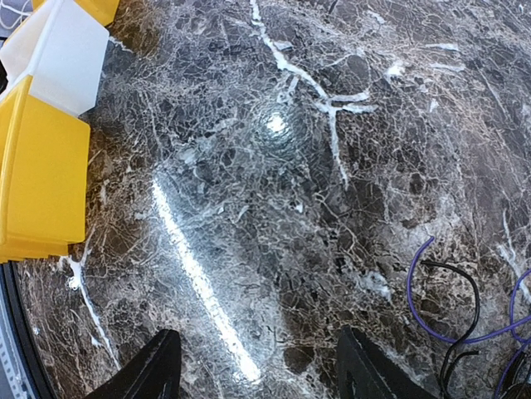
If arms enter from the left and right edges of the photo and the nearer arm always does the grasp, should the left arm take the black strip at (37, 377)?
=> Yes.
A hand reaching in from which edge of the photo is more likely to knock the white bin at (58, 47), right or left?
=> Left.
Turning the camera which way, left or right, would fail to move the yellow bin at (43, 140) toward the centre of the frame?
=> Right.
